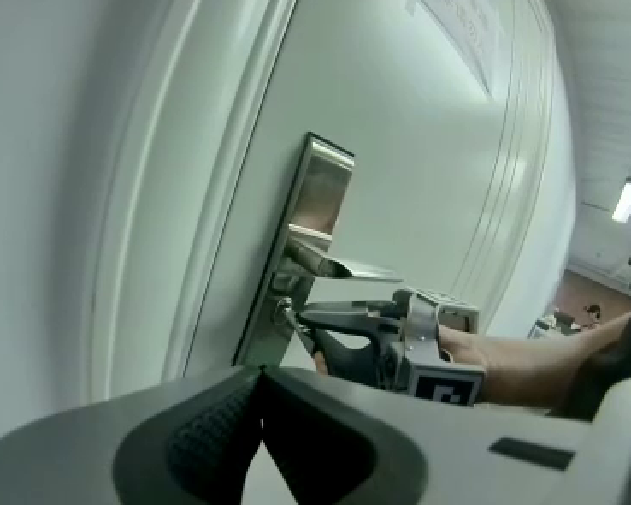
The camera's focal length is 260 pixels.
Input: distance from camera to the plate seen at column 315, row 218?
Output: Approximately 12.0in
Input: What's the straight distance from point column 123, row 134 over to the plate seen at column 315, row 218?
Output: Approximately 8.6in
Input: How far does the camera sit from point column 296, row 278?
Output: Approximately 12.5in
Input: Compared with point column 476, row 190, is point column 228, row 5 closer to the camera? True or false?
Output: True
